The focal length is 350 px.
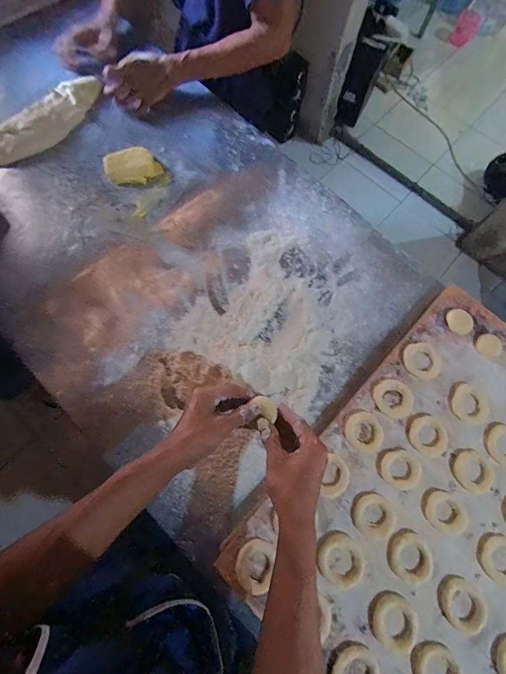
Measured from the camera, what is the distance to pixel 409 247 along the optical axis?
1722 mm

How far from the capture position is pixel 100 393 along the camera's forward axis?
0.555m

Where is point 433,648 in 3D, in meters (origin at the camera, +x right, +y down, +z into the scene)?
(0.234, 0.403, 0.452)

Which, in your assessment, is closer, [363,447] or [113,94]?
[363,447]

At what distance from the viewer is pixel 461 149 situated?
208.2 centimetres

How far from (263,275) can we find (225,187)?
210 mm

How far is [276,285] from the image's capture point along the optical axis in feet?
2.071

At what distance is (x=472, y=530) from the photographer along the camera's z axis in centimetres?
50.0

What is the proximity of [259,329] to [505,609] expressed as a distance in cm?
51.9

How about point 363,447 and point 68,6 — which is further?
point 68,6

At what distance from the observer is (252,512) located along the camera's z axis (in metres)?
0.501

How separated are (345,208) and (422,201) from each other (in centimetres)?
144.7

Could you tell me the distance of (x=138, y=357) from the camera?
1.893ft

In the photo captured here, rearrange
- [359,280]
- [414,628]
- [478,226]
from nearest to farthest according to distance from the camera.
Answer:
[414,628] → [359,280] → [478,226]

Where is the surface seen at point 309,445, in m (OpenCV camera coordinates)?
(0.067, 0.128, 0.408)

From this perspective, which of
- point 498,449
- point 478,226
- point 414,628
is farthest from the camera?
point 478,226

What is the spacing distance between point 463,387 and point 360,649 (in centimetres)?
39.6

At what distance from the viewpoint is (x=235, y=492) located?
1.705 ft

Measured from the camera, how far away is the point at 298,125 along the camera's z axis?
1861 millimetres

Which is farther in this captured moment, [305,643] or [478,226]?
[478,226]

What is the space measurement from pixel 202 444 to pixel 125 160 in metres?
0.570

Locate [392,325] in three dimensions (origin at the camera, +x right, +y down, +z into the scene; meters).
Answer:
(0.251, -0.020, 0.626)

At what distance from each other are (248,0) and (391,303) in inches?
24.58
